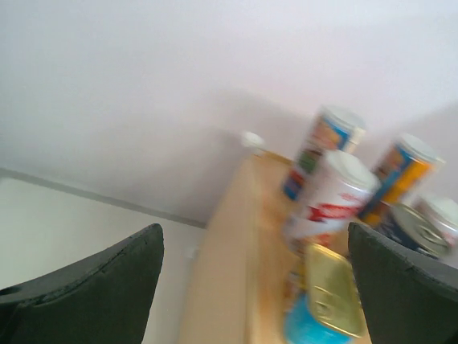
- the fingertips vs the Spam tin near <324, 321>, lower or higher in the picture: Higher
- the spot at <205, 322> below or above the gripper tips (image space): Below
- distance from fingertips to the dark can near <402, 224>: 227mm
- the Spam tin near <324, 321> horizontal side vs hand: Right
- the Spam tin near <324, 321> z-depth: 245mm
